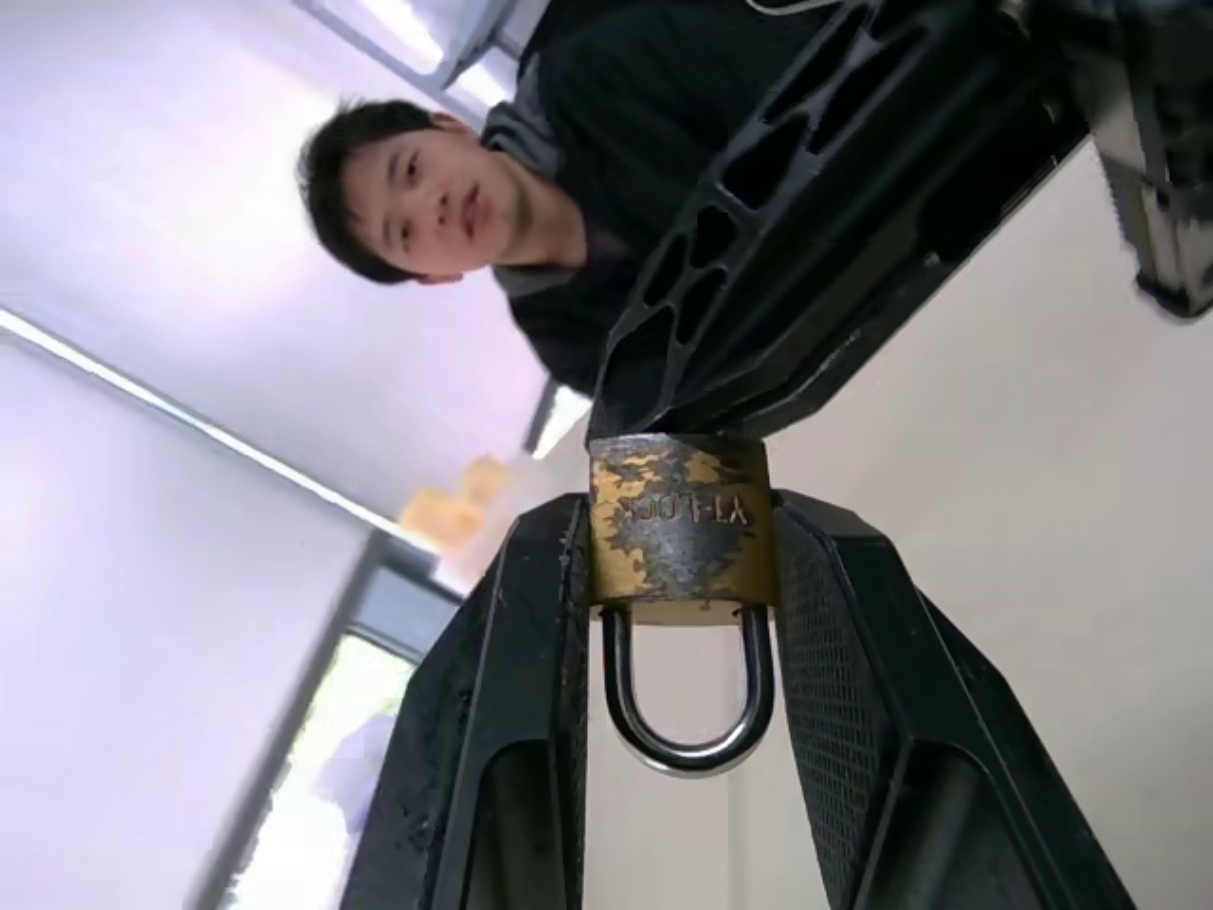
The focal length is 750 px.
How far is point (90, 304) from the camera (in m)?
0.87
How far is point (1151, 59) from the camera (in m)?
0.07
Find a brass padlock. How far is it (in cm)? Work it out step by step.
Position in the image: (679, 503)
Edges: (683, 436), (687, 773)
Size in pixels = √((687 - 683)² + (773 - 436)²) = 337 px
Physical size ≈ 4.1 cm
Distance = focal length · physical size / size in pixels = 750 · 4.1 / 337 = 9.1 cm
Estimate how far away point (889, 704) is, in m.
0.06
